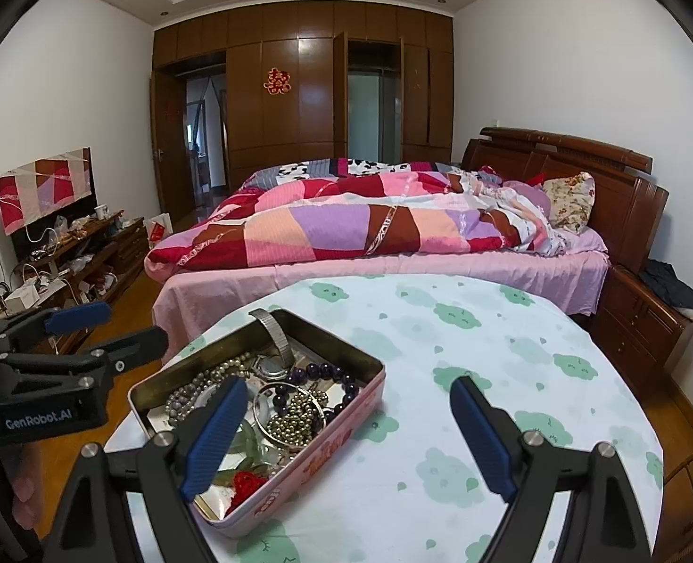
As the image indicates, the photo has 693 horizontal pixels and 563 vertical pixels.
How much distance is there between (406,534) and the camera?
0.476 ft

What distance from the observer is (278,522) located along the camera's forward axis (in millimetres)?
152

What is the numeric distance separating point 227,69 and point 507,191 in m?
3.053

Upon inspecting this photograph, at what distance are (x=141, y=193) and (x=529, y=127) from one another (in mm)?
3704

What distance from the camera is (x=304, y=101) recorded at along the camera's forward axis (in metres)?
2.734

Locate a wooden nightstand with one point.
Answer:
(646, 323)

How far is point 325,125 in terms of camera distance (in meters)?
2.909

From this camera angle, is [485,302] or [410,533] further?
[485,302]

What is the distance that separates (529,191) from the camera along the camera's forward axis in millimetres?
1269

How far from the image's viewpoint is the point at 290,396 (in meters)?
0.265

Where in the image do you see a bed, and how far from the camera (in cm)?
[378, 234], 91.3 cm

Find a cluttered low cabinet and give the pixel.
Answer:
(71,262)

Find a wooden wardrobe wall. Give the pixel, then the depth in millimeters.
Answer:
(308,89), 2674 millimeters

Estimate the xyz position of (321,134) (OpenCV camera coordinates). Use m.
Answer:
(-0.274, -1.657, 2.958)

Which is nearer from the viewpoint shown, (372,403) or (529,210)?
(372,403)

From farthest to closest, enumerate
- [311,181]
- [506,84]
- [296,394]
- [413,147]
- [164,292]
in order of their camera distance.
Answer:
[413,147] > [506,84] > [311,181] > [164,292] > [296,394]

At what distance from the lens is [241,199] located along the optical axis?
4.383 ft

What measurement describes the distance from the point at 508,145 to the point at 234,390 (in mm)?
2602

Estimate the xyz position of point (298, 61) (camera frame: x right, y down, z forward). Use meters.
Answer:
(-0.518, -2.456, 2.480)

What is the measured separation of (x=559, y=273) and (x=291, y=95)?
3.032 m

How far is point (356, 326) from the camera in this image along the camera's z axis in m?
0.370
